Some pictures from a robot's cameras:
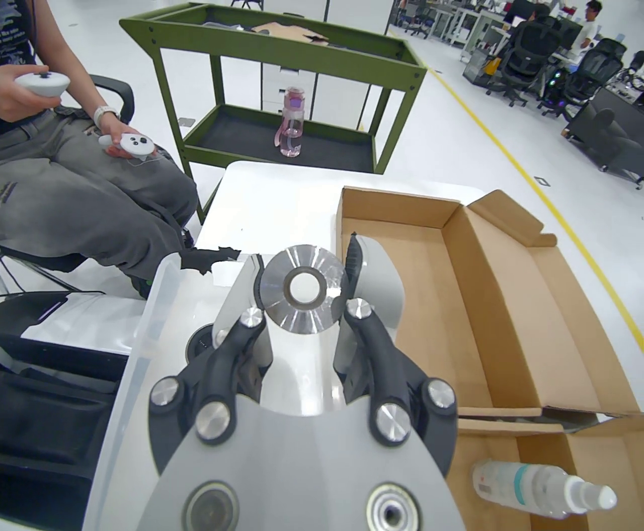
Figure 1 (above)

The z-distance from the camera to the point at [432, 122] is 218 cm.
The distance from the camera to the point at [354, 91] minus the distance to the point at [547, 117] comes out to -133 cm.
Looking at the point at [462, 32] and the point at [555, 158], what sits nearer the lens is the point at [555, 158].
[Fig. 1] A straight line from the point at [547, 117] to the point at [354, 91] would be 329 cm long.
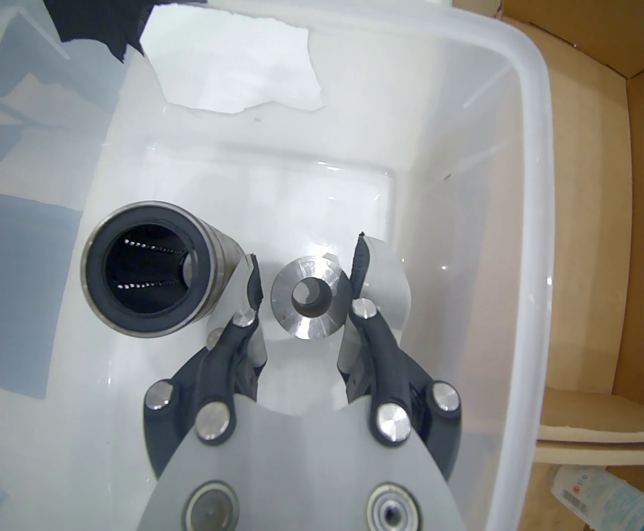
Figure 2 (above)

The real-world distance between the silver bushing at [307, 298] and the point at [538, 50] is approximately 12 cm.
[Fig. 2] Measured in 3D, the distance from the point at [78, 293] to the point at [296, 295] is 15 cm.
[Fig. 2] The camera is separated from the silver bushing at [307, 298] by 11 cm.
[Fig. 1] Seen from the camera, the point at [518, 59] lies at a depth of 262 cm.
